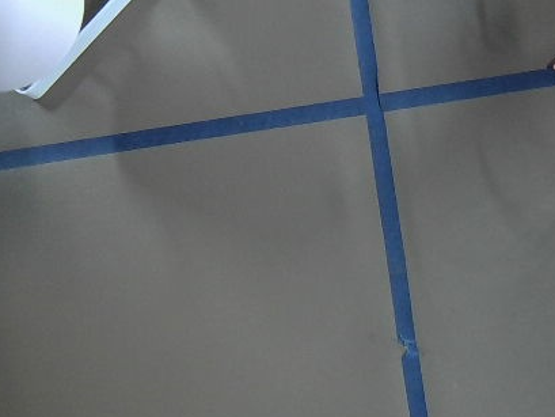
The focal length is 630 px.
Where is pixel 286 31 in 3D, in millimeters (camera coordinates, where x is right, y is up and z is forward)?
(6, 95, 351)

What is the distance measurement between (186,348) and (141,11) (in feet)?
0.61

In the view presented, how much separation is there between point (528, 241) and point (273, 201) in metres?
0.14

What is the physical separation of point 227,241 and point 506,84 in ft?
0.57

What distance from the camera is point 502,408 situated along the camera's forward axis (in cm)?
33.1

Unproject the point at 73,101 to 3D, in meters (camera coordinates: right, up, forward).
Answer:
(-0.110, 0.058, 0.362)

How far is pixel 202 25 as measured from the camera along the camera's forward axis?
356mm

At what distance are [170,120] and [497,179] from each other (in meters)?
0.18

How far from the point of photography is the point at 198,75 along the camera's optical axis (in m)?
0.35

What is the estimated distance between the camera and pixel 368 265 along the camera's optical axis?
0.34 metres

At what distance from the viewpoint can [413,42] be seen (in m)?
0.34

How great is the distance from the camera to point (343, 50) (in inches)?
13.68

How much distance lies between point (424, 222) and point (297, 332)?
9.2 centimetres

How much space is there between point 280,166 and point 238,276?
0.212ft

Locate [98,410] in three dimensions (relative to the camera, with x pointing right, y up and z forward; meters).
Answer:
(-0.099, -0.112, 0.354)

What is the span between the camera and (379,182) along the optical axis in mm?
343

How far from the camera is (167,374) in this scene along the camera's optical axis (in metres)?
0.35

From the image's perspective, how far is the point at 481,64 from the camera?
13.37 inches

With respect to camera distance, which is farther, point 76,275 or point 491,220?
point 76,275

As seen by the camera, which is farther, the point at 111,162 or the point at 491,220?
the point at 111,162
